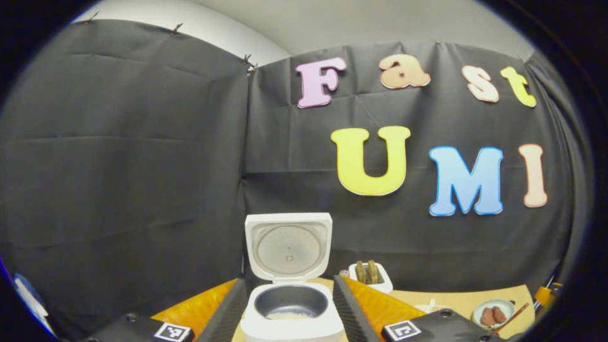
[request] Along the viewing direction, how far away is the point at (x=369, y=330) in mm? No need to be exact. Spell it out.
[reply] Sixty-four millimetres.
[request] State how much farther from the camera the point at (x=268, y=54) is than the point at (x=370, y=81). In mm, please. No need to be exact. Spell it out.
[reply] One thousand four hundred twenty-four millimetres.
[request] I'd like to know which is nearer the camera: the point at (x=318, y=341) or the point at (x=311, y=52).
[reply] The point at (x=318, y=341).
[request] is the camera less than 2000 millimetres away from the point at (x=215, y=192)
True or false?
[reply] True.
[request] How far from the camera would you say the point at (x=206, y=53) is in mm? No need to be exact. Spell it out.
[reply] Nine hundred sixteen millimetres.
